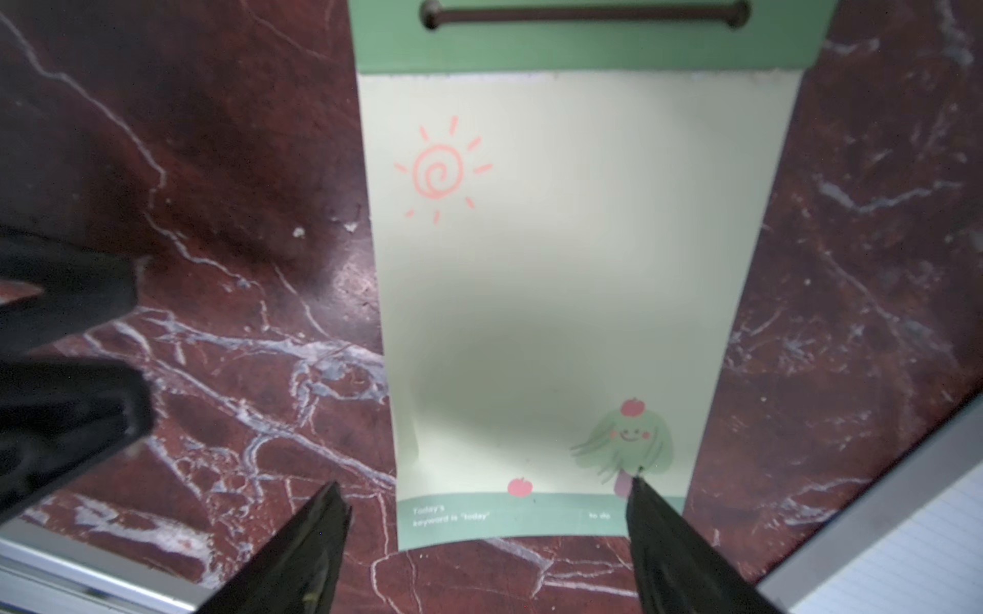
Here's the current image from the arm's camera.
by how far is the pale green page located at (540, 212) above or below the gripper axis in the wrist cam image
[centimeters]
up by 6.9cm

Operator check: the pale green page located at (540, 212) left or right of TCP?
right

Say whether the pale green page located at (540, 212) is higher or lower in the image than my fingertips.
higher

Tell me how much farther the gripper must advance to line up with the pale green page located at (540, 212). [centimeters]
1.8cm

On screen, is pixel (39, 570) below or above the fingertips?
below

